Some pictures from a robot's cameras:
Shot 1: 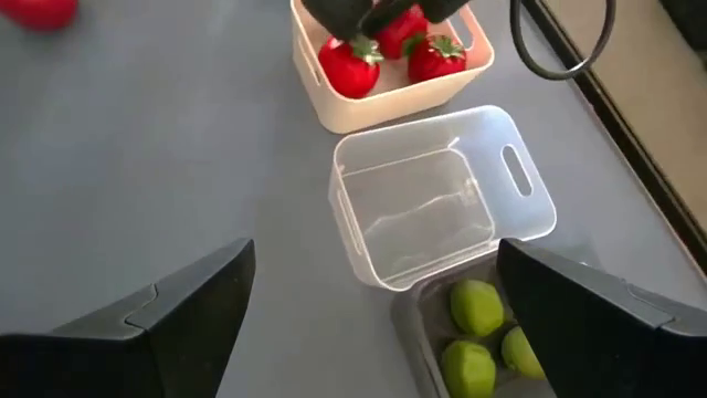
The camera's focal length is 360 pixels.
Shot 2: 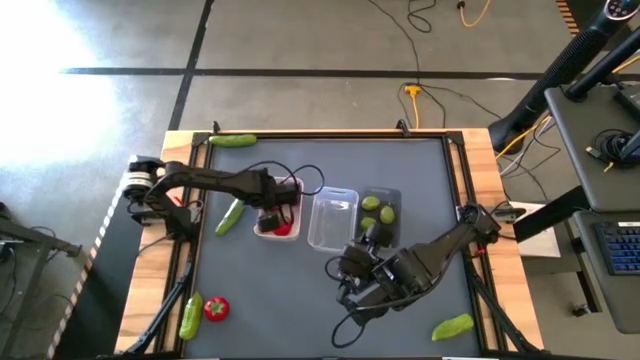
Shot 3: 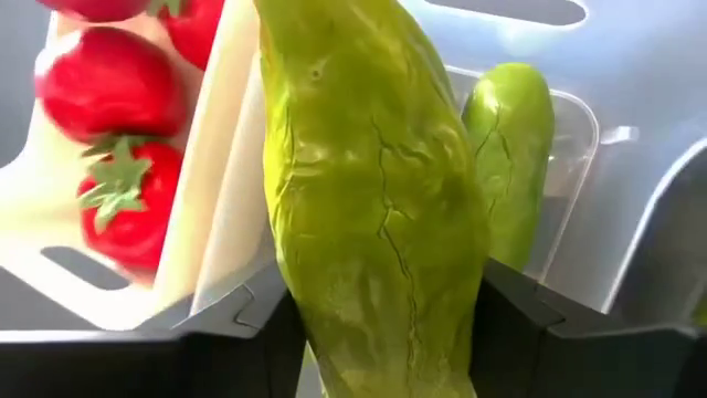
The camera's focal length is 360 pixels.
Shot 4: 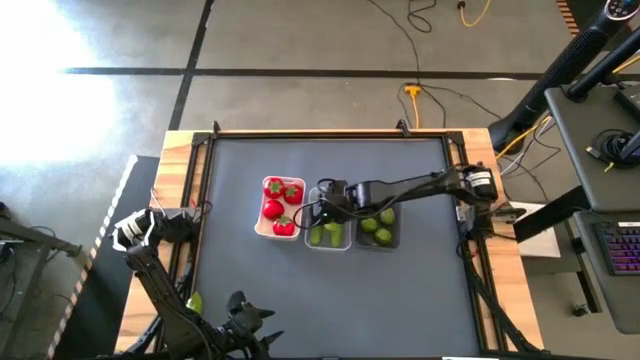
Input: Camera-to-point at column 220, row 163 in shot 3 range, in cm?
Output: 16.0
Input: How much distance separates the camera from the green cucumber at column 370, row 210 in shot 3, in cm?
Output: 6.7
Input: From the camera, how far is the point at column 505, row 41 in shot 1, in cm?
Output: 53.2
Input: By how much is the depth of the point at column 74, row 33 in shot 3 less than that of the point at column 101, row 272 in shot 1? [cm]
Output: 12.7
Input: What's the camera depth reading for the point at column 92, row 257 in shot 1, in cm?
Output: 31.5
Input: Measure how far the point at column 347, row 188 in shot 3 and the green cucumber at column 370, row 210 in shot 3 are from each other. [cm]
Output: 0.6
